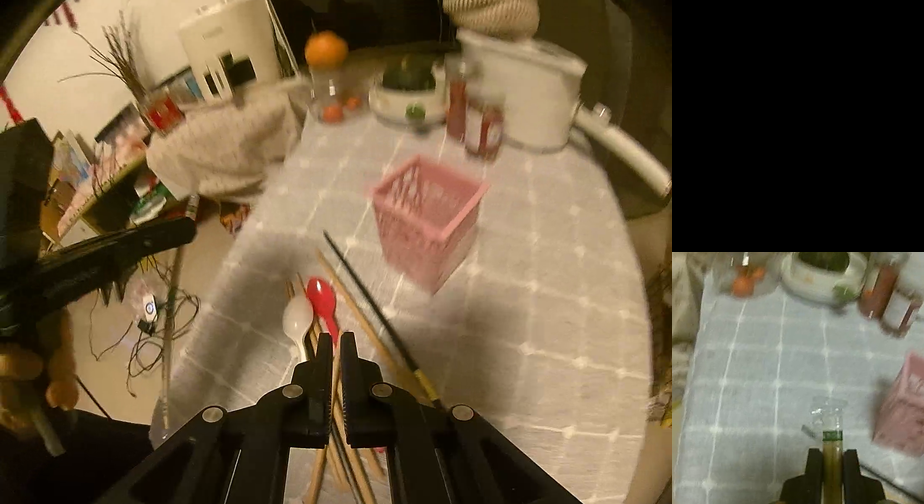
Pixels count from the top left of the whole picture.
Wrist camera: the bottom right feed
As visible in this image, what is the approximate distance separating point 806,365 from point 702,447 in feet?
0.60

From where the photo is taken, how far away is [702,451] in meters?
0.27

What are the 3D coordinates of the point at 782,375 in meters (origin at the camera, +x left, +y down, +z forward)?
(0.021, -0.003, 0.355)

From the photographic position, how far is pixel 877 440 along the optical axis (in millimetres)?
295

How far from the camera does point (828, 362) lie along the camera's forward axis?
1.252 ft

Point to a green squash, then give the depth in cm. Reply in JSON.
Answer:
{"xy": [822, 263], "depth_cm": 43.7}

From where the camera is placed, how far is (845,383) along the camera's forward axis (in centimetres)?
35.9

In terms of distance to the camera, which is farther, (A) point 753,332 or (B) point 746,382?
(A) point 753,332

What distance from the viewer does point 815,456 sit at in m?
0.11

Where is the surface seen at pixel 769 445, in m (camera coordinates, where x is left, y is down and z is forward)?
(0.033, 0.076, 0.288)

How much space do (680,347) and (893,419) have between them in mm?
508

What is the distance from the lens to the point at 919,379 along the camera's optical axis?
28.5 centimetres

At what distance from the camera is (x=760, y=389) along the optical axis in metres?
0.34

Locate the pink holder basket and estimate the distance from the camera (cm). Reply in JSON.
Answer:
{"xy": [917, 411], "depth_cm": 23.6}

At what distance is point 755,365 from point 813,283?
18.7 cm

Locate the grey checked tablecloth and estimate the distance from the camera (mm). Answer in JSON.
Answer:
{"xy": [767, 364], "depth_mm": 366}

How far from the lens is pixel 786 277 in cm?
46.5

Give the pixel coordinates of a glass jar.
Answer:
(746, 271)

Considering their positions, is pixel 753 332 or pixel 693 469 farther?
pixel 753 332

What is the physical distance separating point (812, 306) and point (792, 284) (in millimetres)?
56
